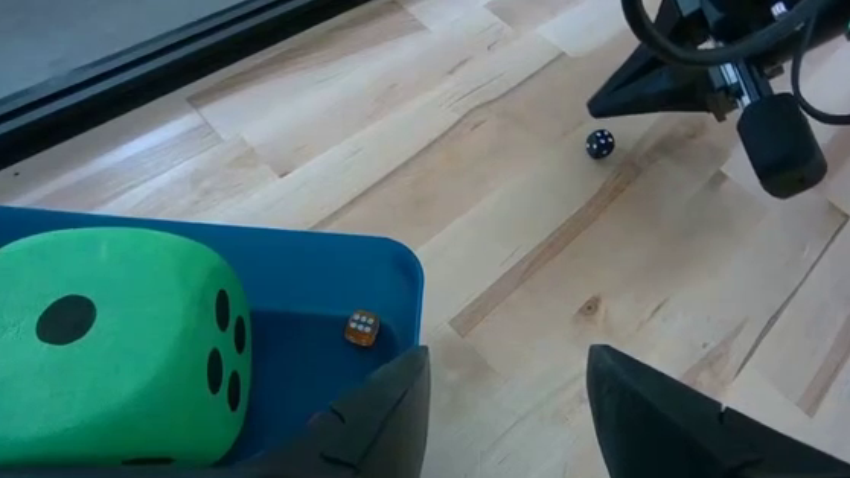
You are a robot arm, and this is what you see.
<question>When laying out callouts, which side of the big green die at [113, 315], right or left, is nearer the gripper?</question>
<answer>right</answer>
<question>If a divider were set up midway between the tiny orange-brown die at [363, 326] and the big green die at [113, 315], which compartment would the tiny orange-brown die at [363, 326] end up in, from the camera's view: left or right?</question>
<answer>right</answer>
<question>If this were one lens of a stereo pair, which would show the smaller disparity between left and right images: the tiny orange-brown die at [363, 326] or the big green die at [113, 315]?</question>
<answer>the tiny orange-brown die</answer>
